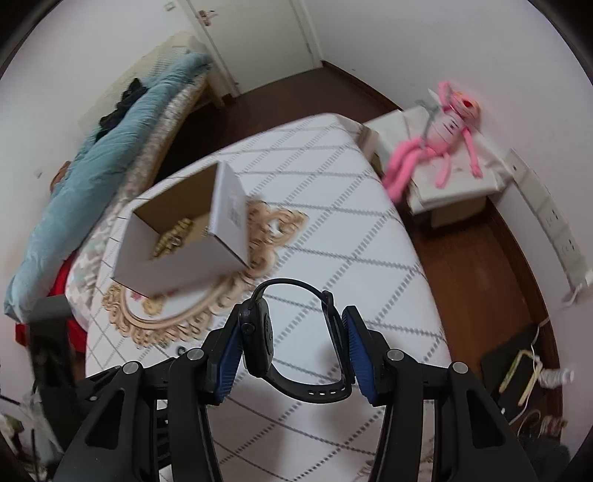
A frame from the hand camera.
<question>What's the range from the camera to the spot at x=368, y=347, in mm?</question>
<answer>I'd estimate 76 mm.</answer>
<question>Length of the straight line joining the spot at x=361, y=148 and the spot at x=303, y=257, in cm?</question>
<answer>Straight line: 31.0 cm.</answer>
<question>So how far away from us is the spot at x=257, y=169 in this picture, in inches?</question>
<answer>I'd estimate 13.1 in.</answer>
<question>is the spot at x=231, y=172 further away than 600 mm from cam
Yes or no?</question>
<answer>no</answer>
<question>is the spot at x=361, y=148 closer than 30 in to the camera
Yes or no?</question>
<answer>yes</answer>
